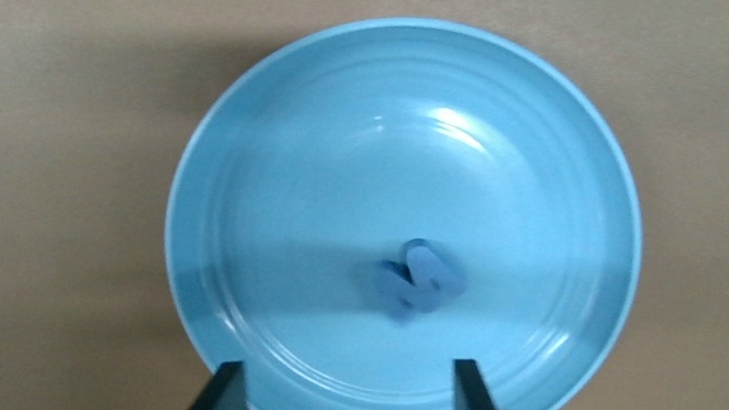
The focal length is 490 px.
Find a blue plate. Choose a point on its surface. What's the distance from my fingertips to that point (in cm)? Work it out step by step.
Where the fingertips would meet: at (349, 377), depth ≈ 16.4 cm
Blue plate: at (290, 107), depth ≈ 20.3 cm
Ahead = object depth − fingertip depth = 20.3 − 16.4 = 3.9 cm
Right of the fingertips ≈ -2.7 cm
Down from the fingertips ≈ -9.7 cm
Distance = √(ahead² + right² + down²) = √(3.9² + (-2.7)² + (-9.7)²) = 10.8 cm
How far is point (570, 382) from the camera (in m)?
0.215
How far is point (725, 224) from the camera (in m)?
0.221
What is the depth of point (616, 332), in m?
0.204
